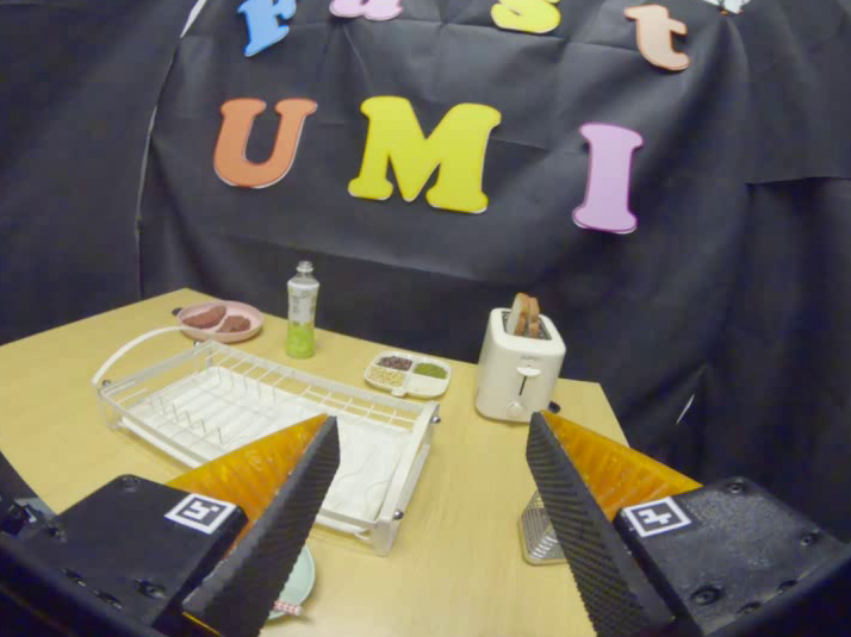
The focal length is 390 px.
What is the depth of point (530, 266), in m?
0.885
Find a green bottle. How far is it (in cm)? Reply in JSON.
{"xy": [299, 314], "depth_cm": 68.7}
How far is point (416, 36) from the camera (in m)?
0.771
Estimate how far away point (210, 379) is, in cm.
53.6
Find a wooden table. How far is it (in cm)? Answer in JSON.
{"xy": [453, 548], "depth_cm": 30.1}
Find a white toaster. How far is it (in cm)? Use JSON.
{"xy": [516, 368], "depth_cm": 58.2}
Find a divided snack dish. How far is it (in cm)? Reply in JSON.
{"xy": [409, 374], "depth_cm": 70.3}
